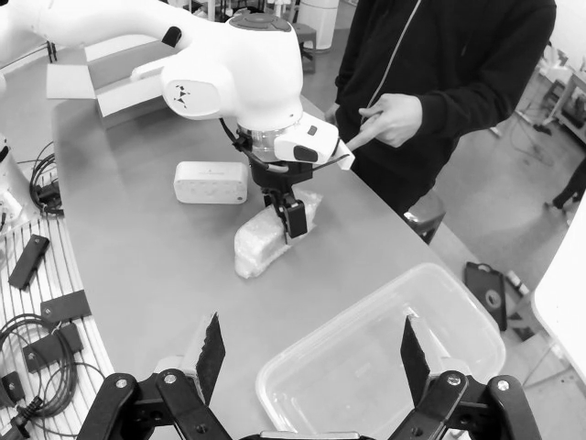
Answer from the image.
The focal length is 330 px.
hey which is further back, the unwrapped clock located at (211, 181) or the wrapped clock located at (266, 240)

unwrapped clock

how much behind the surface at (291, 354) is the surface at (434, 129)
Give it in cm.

16.7

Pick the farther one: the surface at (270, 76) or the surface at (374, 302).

surface at (374, 302)

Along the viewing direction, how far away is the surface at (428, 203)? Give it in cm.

142.6

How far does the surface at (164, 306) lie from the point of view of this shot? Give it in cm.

49.5

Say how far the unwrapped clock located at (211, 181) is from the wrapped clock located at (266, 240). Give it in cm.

16.5

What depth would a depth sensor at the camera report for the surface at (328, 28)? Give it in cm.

288.8

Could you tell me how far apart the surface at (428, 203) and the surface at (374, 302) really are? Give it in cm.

113.4

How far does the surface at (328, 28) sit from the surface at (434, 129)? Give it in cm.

294.9

